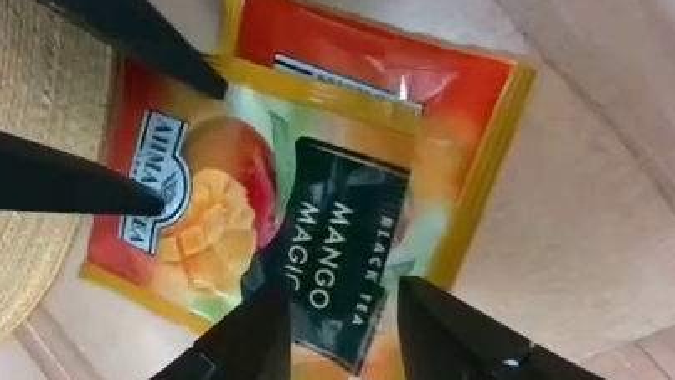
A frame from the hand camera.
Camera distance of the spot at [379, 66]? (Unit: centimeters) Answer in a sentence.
The camera is separated from the spot at [379, 66] by 10.6 centimeters.
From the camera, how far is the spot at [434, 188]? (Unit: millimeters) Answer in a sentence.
The estimated depth of the spot at [434, 188] from the camera is 108 millimeters.
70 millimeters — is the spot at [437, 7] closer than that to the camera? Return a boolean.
False
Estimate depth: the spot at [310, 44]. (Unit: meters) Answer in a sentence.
The distance from the camera to the spot at [310, 44] is 0.110 meters.
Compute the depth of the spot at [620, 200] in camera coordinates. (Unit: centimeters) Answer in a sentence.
From the lens, the spot at [620, 200] is about 10.3 centimeters away.
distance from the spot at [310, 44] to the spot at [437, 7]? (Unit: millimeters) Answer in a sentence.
The real-world distance between the spot at [310, 44] and the spot at [437, 7] is approximately 25 millimeters.
